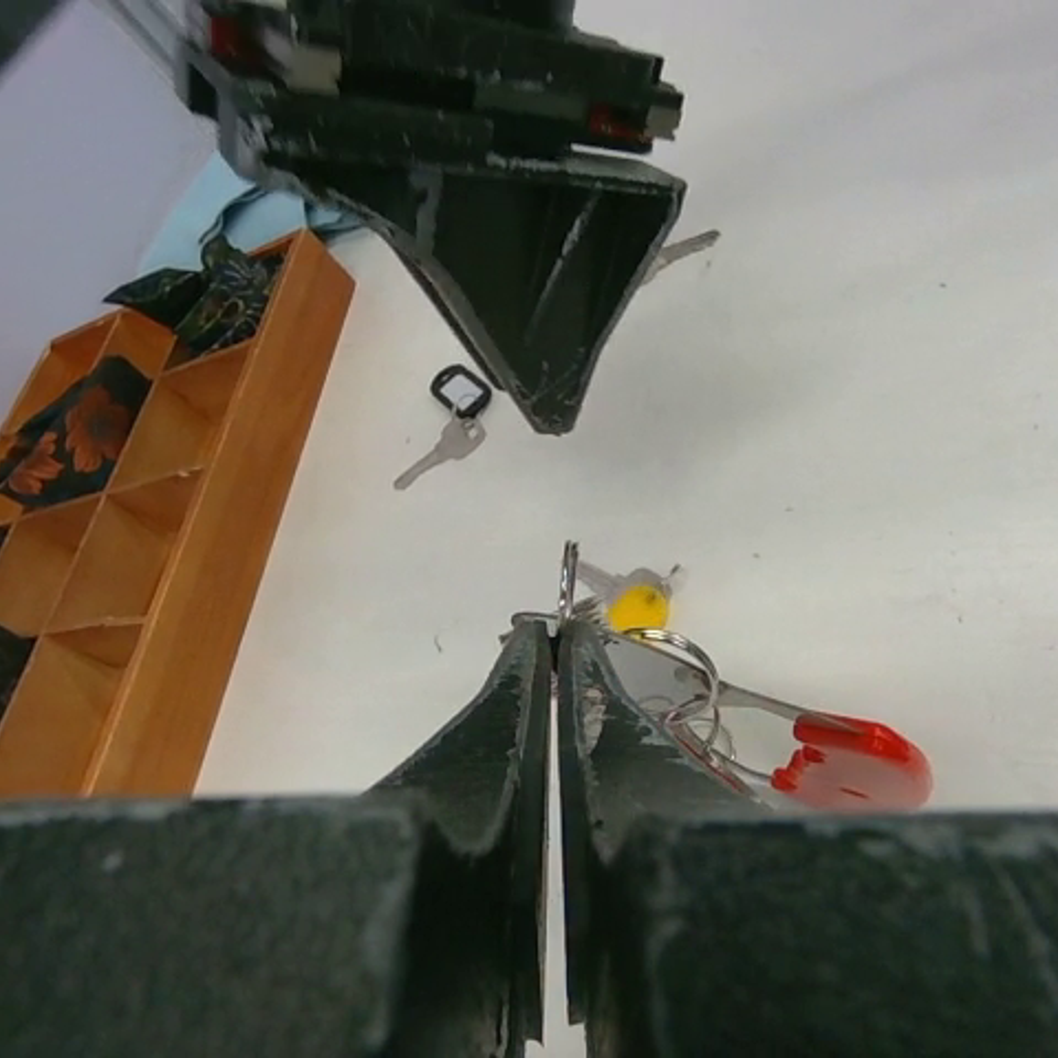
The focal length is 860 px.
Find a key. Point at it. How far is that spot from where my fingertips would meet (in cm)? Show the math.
Where the fingertips would meet: at (554, 638), depth ≈ 14.9 cm
Key: at (459, 439), depth ≈ 41.4 cm
Forward = object depth − fingertip depth = 41.4 − 14.9 = 26.5 cm
Right of the fingertips ≈ -5.0 cm
Down from the fingertips ≈ -6.1 cm
Total distance = √(forward² + right² + down²) = √(26.5² + (-5.0)² + (-6.1)²) = 27.6 cm
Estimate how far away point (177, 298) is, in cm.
48.1
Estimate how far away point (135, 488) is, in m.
0.451
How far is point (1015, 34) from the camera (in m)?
0.376
